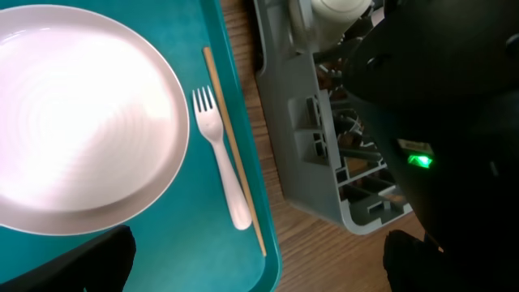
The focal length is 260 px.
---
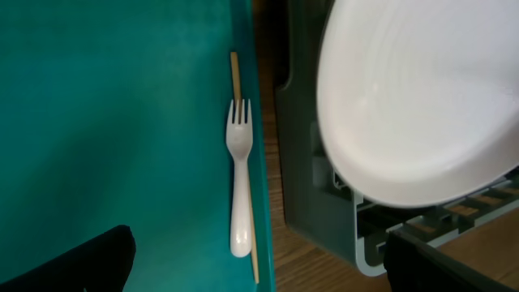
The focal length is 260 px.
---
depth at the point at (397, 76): 15.1 centimeters.
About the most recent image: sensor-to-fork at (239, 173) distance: 25.6 centimeters.
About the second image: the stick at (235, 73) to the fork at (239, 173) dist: 9.6 centimeters.
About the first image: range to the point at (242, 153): 28.6 centimeters.
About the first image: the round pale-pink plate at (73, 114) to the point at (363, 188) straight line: 31.0 centimeters.
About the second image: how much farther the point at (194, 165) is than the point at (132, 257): 15.0 centimeters.
